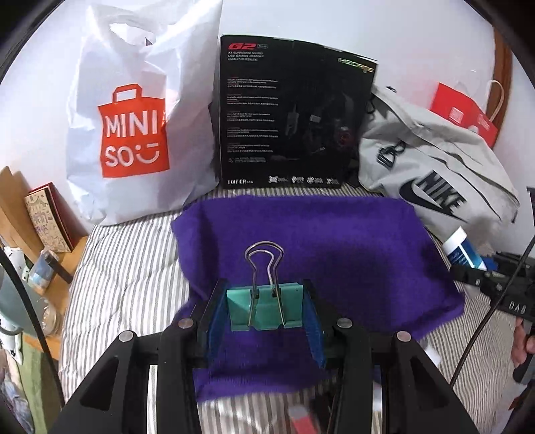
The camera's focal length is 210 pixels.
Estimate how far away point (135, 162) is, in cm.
18.1
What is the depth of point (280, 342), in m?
0.176
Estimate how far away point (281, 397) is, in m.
0.144
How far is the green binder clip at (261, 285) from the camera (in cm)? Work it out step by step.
True span ≈ 3.7 cm
Endpoints: (228, 288), (296, 282)
Span in the image = √((296 - 228)² + (288 - 282)²) = 68 px
Depth = focal length × true span / span in the image = 210 × 3.7 / 68 = 11.4 cm
